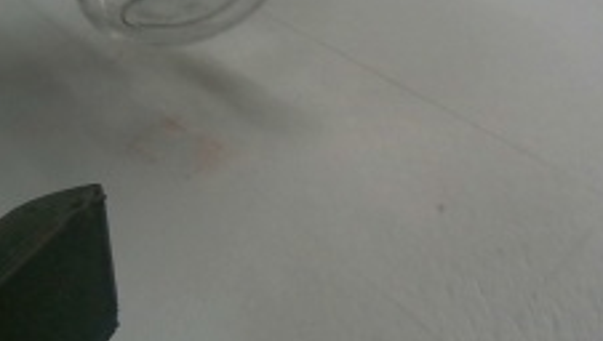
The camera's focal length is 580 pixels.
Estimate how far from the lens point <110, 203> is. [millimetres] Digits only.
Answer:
271
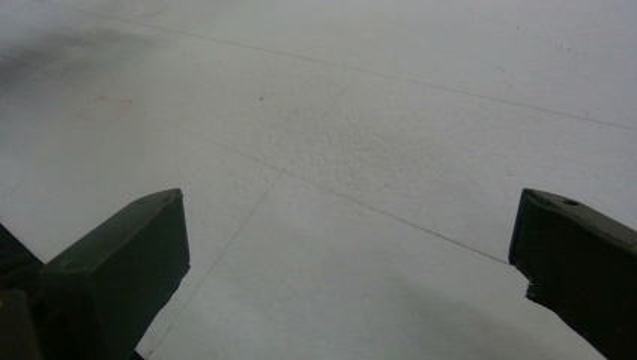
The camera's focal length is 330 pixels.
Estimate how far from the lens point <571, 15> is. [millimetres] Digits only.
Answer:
217
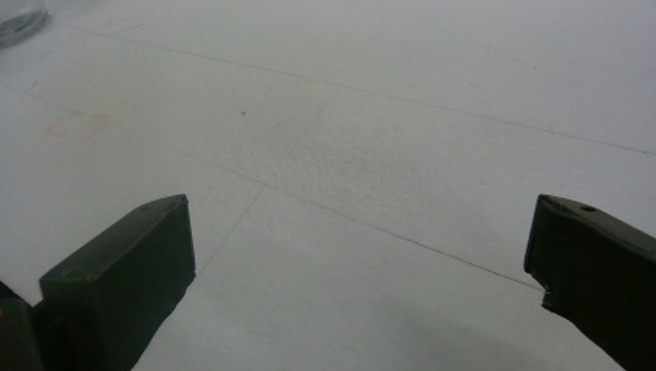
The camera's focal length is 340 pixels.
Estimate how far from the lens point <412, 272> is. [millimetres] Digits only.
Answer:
152
